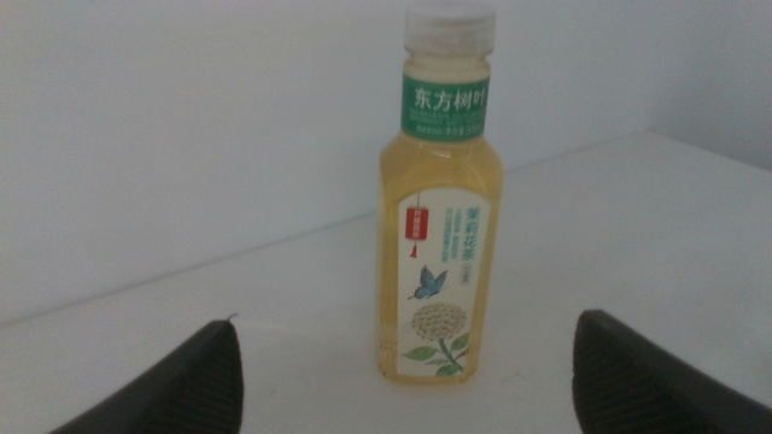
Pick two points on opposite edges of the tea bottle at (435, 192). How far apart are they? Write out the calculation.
True size ≈ 5.7 cm
Edges: (381, 192), (500, 194)
Size in pixels = √((500 - 381)² + (194 - 192)²) = 119 px
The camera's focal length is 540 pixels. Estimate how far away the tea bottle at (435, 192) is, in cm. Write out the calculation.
Depth = focal length · true size / size in pixels = 540 · 5.7 / 119 = 25.9 cm
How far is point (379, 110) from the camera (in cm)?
44.3
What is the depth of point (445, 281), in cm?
27.6
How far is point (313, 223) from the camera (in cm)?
46.0
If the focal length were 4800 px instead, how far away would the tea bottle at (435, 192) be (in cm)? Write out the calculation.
Depth = focal length · true size / size in pixels = 4800 · 5.7 / 119 = 229.9 cm
